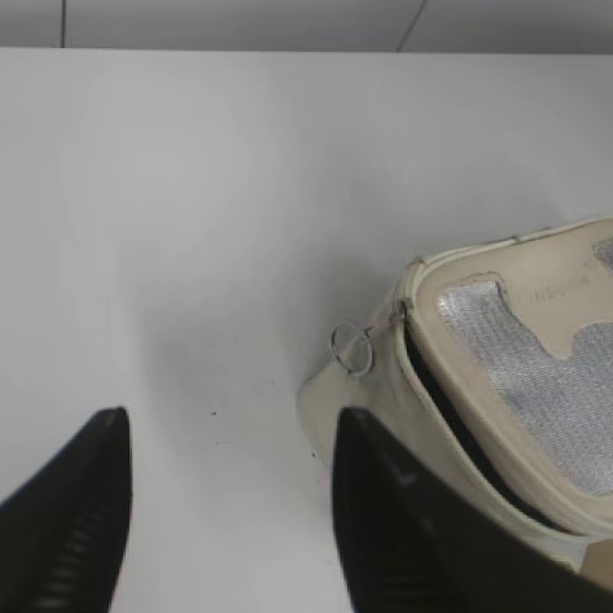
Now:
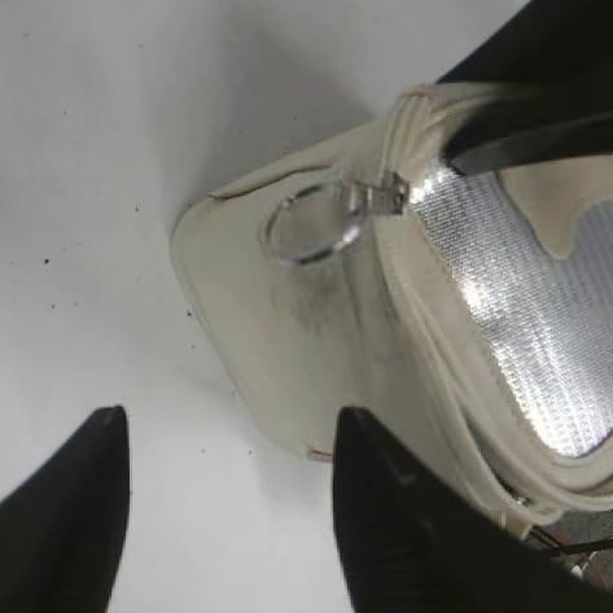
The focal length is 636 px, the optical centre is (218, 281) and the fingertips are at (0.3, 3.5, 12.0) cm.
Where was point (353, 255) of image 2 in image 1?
[386, 358]
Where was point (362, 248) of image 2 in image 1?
[390, 352]
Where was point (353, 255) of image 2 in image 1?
[386, 358]
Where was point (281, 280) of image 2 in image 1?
[356, 394]
